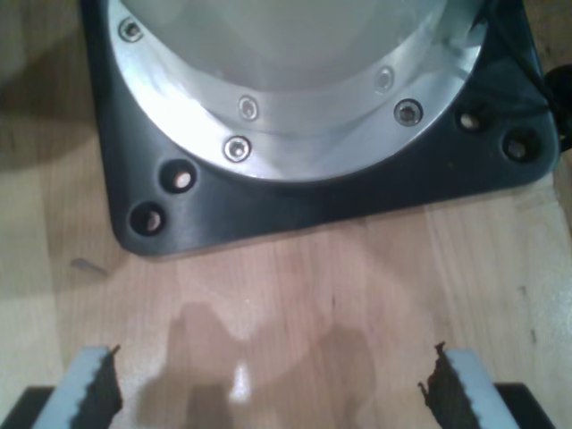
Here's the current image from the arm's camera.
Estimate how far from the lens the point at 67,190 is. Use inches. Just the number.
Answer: 7.4
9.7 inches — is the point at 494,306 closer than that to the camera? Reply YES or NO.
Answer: YES.
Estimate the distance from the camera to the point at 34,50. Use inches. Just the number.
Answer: 7.8
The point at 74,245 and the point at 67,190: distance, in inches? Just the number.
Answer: 0.8
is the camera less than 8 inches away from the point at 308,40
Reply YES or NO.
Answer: YES.
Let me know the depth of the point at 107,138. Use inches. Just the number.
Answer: 7.2
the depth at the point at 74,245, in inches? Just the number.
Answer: 7.3
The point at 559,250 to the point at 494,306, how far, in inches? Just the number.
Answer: 1.0
